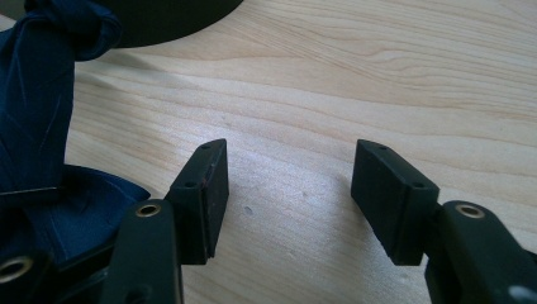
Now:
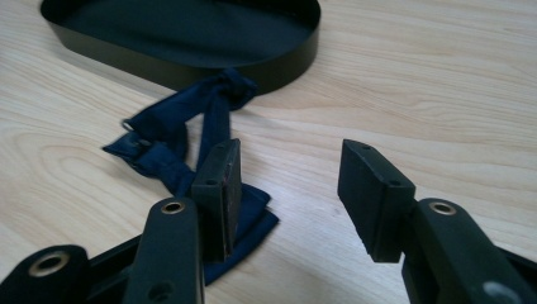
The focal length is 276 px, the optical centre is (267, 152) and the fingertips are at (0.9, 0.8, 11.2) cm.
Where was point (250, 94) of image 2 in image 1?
[109, 32]
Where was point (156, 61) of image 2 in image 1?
out of view
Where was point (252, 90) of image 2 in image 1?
[112, 26]
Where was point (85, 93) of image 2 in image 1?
out of view
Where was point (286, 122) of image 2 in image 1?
[197, 78]
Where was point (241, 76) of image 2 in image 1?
[87, 1]
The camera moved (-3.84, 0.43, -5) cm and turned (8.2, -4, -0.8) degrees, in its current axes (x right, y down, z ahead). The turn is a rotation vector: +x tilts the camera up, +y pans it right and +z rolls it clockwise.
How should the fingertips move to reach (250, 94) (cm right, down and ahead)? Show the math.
In image 1: (109, 32)
Lens distortion: small
Without the rotation = (109, 32) rotated by (-8.2, 4, 0.8) degrees = (142, 78)
Parallax in x = 142 - 250 = -108 px
Pixels from centre = 142 - 267 = -125 px
Depth = (focal length · move right - pixels from centre · move ahead) / parallax = (276 · (-3.84) - (-125) · (-5)) / (-108) = (-1059.84 - 625) / (-108) = -1684.84 / (-108) = 15.6 cm
Right of the camera = (x - centre x) · depth / focal length = (250 - 267) · 15.6 / 276 = -1.0 cm
Down from the camera = (y - centre y) · depth / focal length = (94 - 152) · 15.6 / 276 = -3.3 cm
From the fingertips = (right, down, depth) - fingertips = (-1.0, -3.3, 15.6) - (0.9, 0.8, 11.2) = (-1.9, -4.1, 4.4) cm
Would closing now pinch that exact spot? no
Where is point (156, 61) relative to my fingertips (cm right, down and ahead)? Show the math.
In image 1: out of view, so can't triangulate
Depth ≈ 20.3 cm
Right of the camera = (x - centre x) · depth / focal length = (156 - 267) · 20.3 / 276 = -8.2 cm
Down from the camera = (y - centre y) · depth / focal length = (61 - 152) · 20.3 / 276 = -6.7 cm
From the fingertips = (right, down, depth) - fingertips = (-8.2, -6.7, 20.3) - (0.9, 0.8, 11.2) = (-9.1, -7.5, 9.1) cm
Would closing now pinch that exact spot? no
